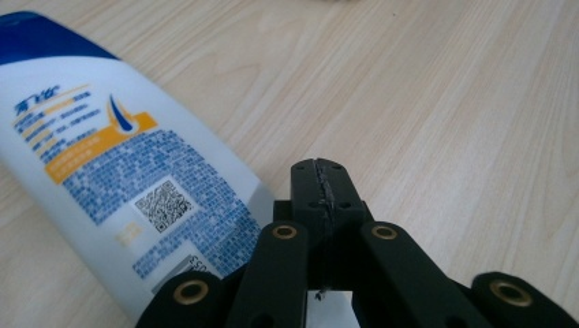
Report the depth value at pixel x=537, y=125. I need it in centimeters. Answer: 16.8 centimeters
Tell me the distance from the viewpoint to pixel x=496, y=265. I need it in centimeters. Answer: 13.6 centimeters
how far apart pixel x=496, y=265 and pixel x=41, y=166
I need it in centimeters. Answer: 18.5 centimeters
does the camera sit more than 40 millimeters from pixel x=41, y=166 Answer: Yep
